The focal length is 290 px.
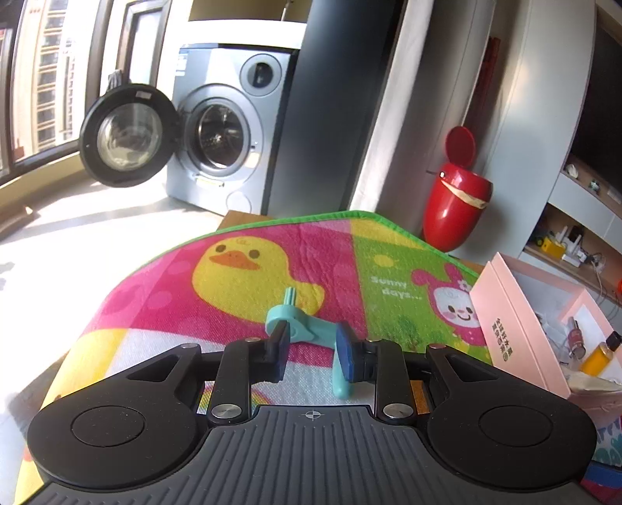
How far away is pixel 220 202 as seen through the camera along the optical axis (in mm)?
1363

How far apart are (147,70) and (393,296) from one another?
172.5cm

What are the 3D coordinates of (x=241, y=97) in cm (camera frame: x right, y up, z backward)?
(-29.8, 66.9, -107.4)

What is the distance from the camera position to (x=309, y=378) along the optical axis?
0.19 meters

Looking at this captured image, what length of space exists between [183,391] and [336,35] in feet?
3.86

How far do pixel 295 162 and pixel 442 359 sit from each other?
46.06 inches

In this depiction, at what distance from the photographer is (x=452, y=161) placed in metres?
1.13

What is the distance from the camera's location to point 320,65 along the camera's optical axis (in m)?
0.94

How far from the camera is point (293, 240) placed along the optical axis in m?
0.33

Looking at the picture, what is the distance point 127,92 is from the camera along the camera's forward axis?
0.93 m

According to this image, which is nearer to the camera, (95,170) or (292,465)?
(292,465)

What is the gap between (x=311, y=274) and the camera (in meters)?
0.29

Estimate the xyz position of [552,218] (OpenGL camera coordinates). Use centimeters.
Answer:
(164.5, 25.6, -146.5)

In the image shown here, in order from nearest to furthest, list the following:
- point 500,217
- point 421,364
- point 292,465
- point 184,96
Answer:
point 292,465 < point 421,364 < point 184,96 < point 500,217

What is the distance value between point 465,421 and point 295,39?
1.25m

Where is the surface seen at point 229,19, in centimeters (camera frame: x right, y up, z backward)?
(-37.0, 105.6, -93.8)

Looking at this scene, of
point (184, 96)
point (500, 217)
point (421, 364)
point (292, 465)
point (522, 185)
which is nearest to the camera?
point (292, 465)

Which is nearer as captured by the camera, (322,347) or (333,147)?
(322,347)

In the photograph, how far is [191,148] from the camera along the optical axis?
1.28m

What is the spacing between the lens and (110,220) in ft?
3.87

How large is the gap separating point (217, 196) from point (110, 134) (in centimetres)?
64.1

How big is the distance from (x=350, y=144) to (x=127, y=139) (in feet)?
3.67
